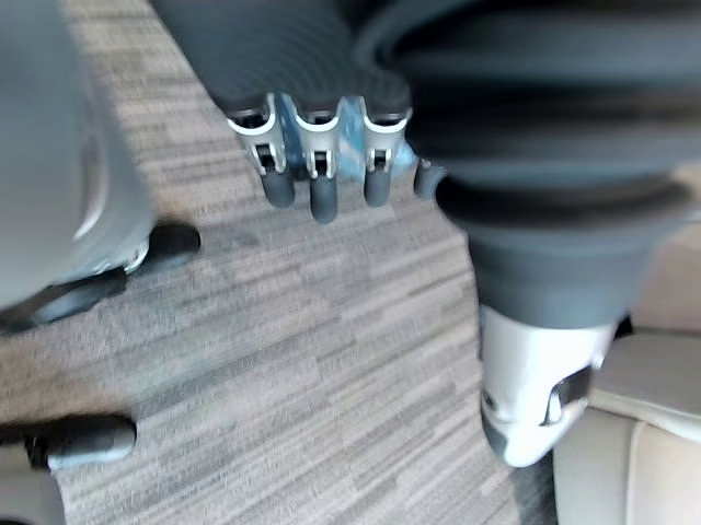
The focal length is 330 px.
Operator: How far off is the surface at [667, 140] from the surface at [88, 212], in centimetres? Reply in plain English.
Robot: The 3D distance between the surface at [88, 212] and the surface at [667, 140] comes to 20.5 cm.
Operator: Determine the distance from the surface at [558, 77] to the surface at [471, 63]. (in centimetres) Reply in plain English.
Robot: The surface at [558, 77] and the surface at [471, 63] sit about 1.1 cm from each other.
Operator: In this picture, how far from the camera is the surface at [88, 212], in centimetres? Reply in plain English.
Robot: The camera depth at the surface at [88, 212] is 15.8 cm.
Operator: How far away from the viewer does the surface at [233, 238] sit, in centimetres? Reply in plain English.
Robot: The surface at [233, 238] sits 57.0 cm from the camera.
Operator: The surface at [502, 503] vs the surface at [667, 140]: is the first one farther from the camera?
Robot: Yes
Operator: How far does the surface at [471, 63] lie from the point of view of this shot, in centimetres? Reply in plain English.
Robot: The range from the camera to the surface at [471, 63] is 4.5 cm.
